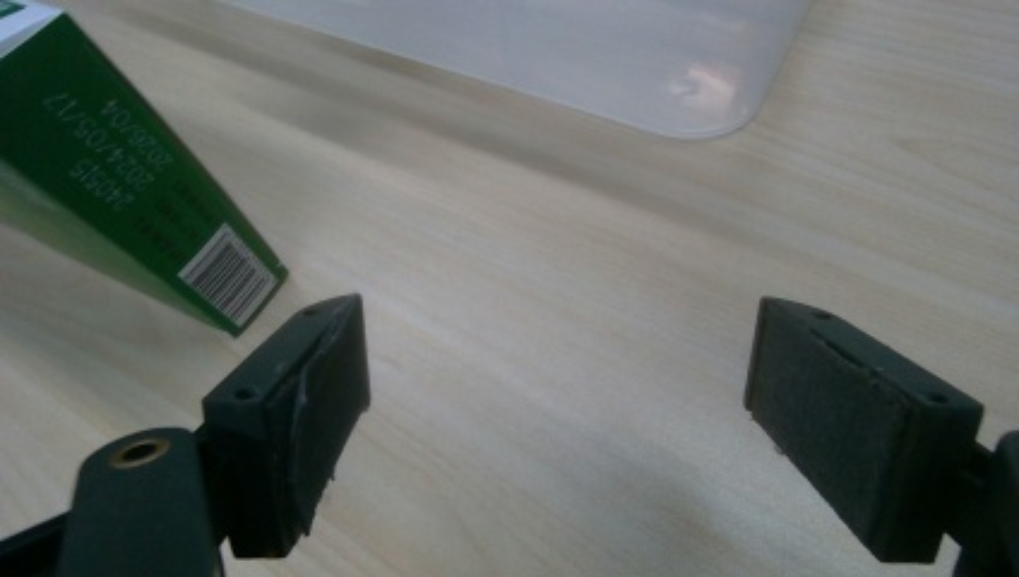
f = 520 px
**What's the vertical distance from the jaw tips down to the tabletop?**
4.4 cm.

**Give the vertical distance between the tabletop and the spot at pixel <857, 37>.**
0.0 cm.

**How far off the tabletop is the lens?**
14.2 cm.

